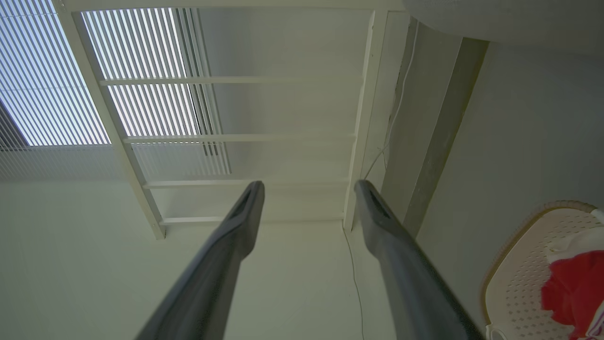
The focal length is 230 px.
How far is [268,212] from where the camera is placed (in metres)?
1.030

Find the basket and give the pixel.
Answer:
[514,278]
